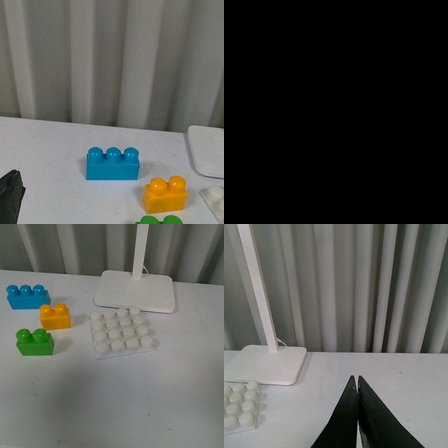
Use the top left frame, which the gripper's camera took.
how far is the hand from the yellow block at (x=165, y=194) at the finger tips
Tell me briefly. The straight-line distance between the gripper tips and the yellow block at (x=165, y=194) is 34.5 cm.
